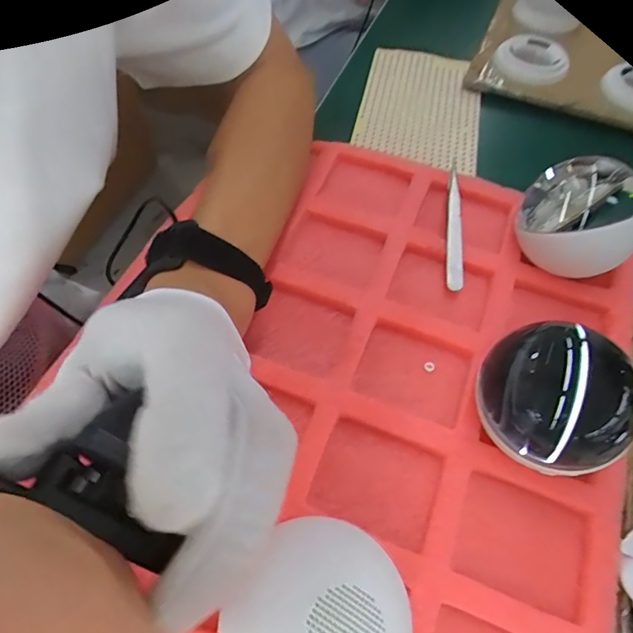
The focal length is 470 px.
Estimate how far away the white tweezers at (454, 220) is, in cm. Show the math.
Edge pixels: (454, 165), (453, 291)
True size across the view ≈ 9.4 cm
Apparent size = sqrt((454 - 453)^2 + (291 - 165)^2) = 126 px
Depth = focal length * true size / apparent size = 470 * 9.4 / 126 = 35.1 cm
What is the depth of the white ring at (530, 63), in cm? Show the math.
Edge pixels: (494, 52), (568, 69)
True size across the view ≈ 7.9 cm
Apparent size = sqrt((568 - 494)^2 + (69 - 52)^2) = 76 px
Depth = focal length * true size / apparent size = 470 * 7.9 / 76 = 48.9 cm
